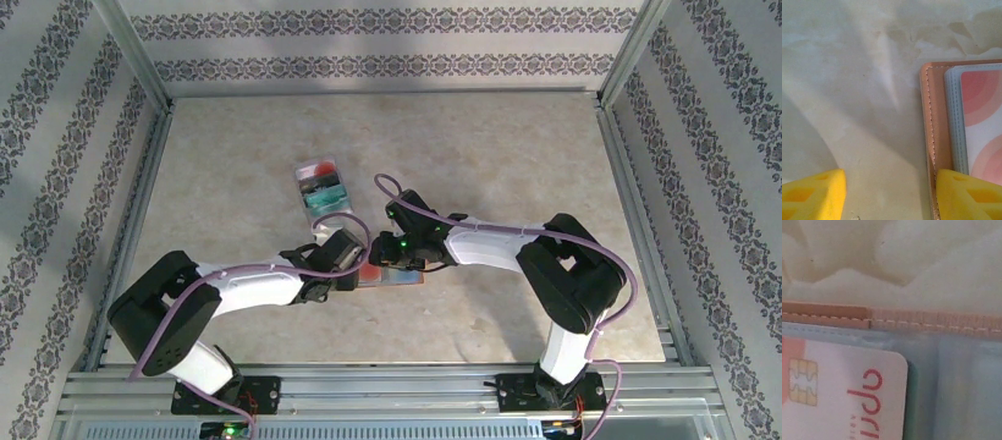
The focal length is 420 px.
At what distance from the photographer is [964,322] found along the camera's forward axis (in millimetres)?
93

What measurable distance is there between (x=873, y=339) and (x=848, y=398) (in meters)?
0.01

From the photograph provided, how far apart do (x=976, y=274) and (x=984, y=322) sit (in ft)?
0.03

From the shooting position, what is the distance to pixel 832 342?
0.09 metres

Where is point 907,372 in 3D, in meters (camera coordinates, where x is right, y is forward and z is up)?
(0.003, 0.087, -0.009)

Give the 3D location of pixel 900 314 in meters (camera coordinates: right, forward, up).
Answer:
(0.002, 0.100, 0.003)

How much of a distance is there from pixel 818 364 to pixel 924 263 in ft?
0.11

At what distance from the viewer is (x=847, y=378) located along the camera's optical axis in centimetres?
9.1

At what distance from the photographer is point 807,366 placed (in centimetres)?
9.6

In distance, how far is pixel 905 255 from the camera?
9.9 centimetres

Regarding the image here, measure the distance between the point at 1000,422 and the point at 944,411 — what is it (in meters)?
0.01

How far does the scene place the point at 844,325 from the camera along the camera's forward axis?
10.8 centimetres

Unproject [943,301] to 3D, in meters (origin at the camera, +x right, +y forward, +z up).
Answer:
(0.011, 0.096, 0.006)

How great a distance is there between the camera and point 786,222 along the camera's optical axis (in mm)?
114

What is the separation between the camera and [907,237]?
0.324ft

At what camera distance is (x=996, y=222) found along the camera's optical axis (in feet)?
0.29

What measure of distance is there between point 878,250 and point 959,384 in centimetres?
3.8
